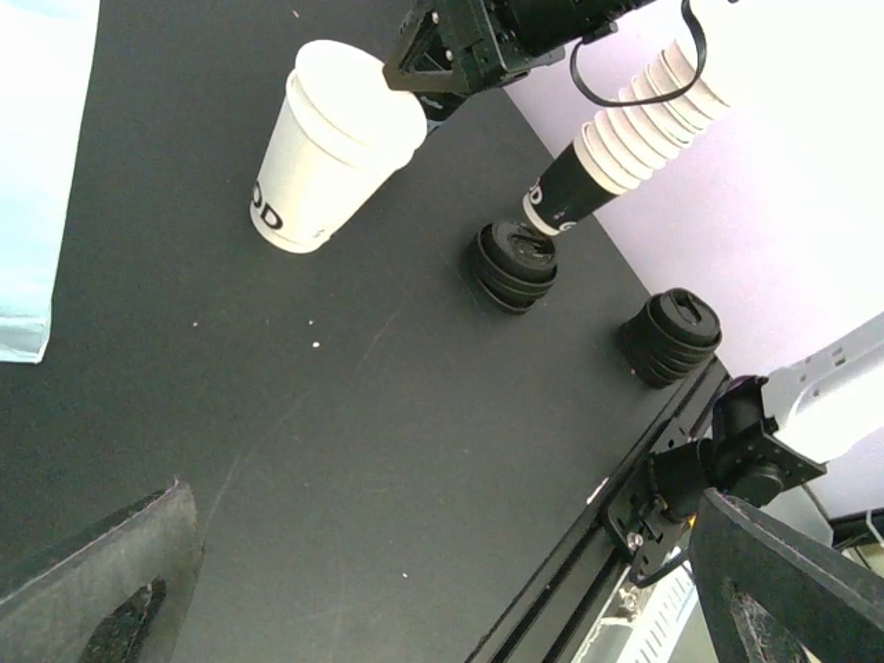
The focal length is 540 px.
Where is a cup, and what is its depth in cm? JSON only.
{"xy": [348, 131], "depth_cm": 32.2}
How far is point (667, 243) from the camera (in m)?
0.75
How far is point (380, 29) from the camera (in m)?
0.64
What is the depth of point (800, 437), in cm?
39.7
